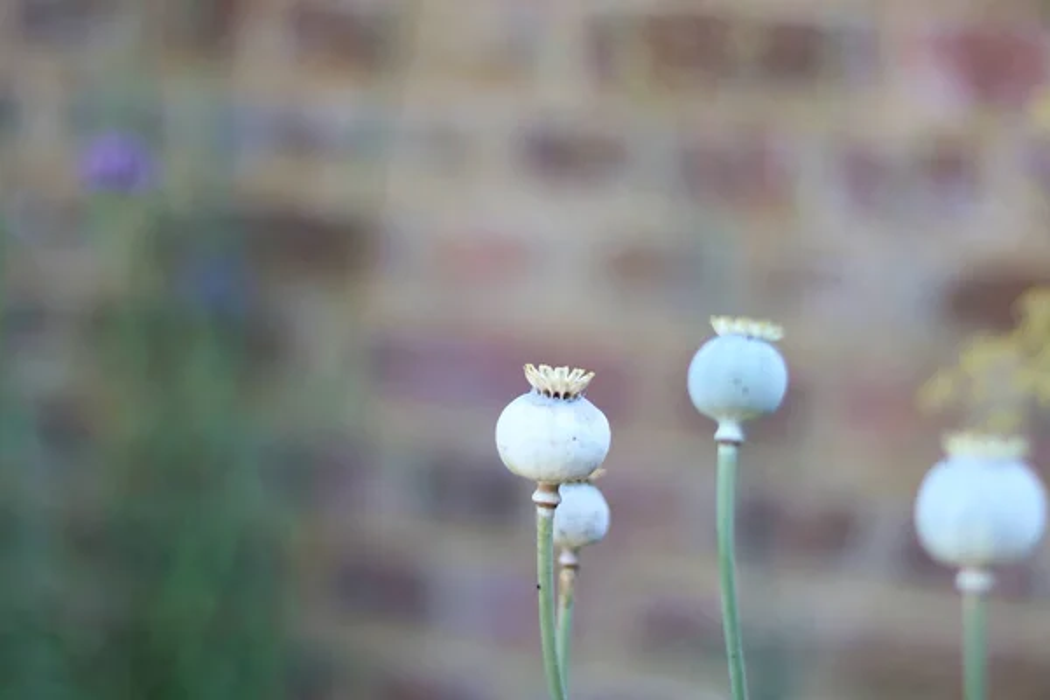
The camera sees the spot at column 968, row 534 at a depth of 68.6 cm.
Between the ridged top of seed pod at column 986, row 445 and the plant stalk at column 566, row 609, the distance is 16.0 cm.
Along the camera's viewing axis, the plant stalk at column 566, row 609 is 72.2 cm out.
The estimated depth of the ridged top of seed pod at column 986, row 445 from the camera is 71.7 cm.
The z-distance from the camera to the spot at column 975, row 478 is 69.8 cm.
